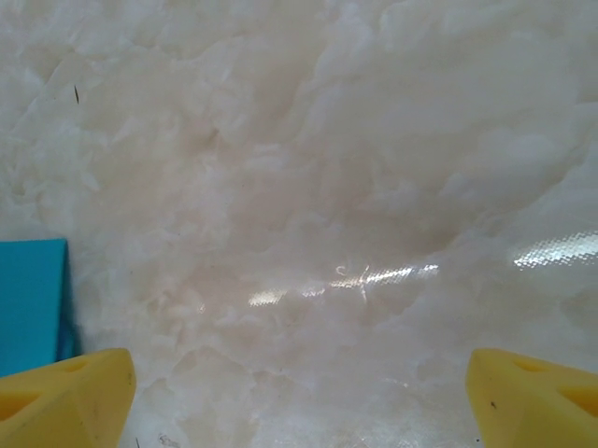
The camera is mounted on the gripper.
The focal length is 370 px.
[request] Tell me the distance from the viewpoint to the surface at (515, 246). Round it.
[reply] 13 cm
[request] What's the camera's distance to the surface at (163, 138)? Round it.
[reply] 19 cm
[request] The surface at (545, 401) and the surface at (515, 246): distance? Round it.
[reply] 8 cm
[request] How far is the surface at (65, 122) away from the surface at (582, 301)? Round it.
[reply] 27 cm
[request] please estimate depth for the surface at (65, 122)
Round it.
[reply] 22 cm
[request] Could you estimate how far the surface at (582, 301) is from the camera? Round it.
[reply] 12 cm
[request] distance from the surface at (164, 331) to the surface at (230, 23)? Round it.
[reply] 16 cm
